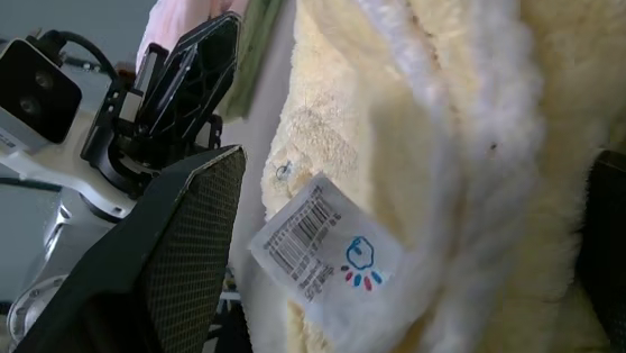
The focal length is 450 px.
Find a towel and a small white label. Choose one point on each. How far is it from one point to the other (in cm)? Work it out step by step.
Towel: at (491, 19), depth ≈ 6.7 cm
Small white label: at (322, 250), depth ≈ 7.8 cm
Difference in the image plane ≈ 4.6 cm
Depth difference = 7.8 − 6.7 = 1.1 cm
Distance = √(difference in the image plane² + depth difference²) = √(4.6² + 1.1²) = 4.7 cm
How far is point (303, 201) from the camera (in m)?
0.08
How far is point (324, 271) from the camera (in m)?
0.08
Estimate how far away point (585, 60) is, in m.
0.07
